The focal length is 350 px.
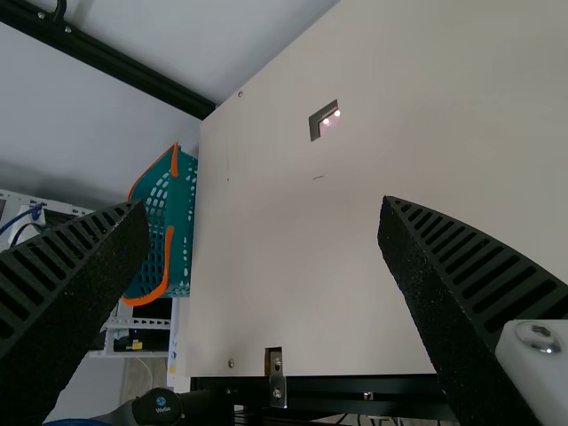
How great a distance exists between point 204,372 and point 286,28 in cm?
69.7

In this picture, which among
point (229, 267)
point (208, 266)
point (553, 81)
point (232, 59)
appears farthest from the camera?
point (232, 59)

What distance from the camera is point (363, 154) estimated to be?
1.619 ft

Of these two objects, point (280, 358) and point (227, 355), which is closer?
point (280, 358)

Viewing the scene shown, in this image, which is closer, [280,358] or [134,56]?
[280,358]

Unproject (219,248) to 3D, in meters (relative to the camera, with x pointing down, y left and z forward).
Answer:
(0.072, 0.132, 0.704)

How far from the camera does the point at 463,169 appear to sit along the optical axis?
15.19 inches

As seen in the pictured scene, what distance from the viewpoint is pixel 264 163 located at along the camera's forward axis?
0.661 metres

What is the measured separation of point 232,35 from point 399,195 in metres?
0.524

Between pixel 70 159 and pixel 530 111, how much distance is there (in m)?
1.230

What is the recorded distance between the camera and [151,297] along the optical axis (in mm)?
772

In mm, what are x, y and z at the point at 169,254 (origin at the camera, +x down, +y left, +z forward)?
(88, 245, 736)

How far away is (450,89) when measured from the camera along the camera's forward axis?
16.54 inches

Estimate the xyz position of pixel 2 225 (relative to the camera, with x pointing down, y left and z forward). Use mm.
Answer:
(41, 875, 1066)

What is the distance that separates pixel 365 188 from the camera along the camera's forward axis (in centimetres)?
47.7

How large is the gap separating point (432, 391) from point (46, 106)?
3.457 ft

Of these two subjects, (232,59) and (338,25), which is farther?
(232,59)

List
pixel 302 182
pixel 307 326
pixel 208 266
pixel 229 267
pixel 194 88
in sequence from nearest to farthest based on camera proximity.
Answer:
pixel 307 326 < pixel 302 182 < pixel 229 267 < pixel 208 266 < pixel 194 88

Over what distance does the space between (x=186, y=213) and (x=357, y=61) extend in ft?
1.599

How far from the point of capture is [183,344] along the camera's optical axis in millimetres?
825

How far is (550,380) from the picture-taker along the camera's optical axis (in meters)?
0.053

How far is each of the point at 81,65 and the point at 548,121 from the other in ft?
2.902

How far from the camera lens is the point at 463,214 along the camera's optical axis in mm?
375
